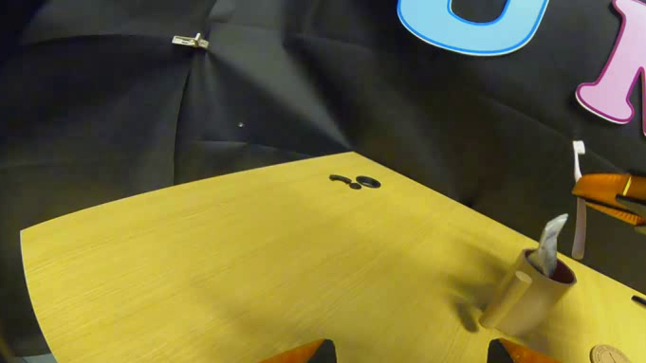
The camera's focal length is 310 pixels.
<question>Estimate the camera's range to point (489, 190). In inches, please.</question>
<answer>It's roughly 21.9 inches from the lens.</answer>
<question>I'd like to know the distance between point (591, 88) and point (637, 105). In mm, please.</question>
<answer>They're about 96 millimeters apart.</answer>
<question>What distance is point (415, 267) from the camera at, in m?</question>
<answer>Depth: 0.371 meters.</answer>
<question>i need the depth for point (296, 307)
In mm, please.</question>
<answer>Somewhere near 273 millimeters.</answer>
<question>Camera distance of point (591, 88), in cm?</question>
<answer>The camera is 34.6 centimeters from point (591, 88).</answer>
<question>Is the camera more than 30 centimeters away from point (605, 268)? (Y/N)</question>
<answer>Y</answer>
